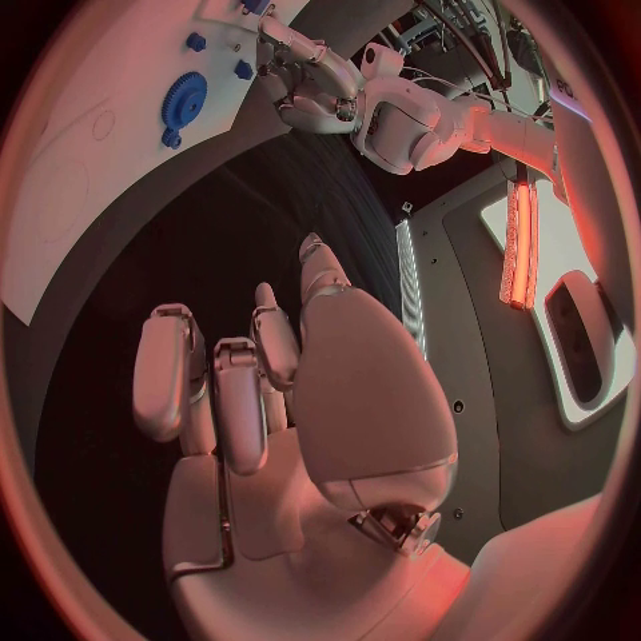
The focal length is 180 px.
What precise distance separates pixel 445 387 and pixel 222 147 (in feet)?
5.699

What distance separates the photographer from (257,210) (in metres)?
0.729

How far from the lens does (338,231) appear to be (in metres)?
1.241

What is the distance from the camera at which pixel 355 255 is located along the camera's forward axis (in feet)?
4.428

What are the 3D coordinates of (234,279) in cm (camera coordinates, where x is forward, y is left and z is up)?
(59.5, 28.8, 11.6)

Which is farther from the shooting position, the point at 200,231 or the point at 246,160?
the point at 246,160

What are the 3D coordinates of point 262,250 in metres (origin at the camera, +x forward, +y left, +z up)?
(0.708, 0.221, 0.233)

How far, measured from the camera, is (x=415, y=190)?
2489 mm

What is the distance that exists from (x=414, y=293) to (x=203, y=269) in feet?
6.781

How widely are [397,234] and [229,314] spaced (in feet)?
9.862

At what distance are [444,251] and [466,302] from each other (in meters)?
0.750

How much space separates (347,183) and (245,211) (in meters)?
1.476

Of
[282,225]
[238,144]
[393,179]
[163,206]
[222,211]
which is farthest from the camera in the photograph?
[393,179]

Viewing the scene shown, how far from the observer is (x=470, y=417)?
968 millimetres

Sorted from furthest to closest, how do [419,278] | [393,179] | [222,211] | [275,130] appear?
1. [393,179]
2. [419,278]
3. [222,211]
4. [275,130]

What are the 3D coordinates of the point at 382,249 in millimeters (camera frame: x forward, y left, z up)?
(1925, -770, 657)

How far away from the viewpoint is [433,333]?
5.023ft

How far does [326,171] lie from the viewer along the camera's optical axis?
141.0 centimetres

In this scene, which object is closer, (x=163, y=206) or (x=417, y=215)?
(x=163, y=206)

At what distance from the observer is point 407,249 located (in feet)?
7.864

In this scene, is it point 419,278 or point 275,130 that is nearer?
point 275,130

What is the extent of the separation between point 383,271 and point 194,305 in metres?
1.704

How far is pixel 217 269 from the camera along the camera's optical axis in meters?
0.550
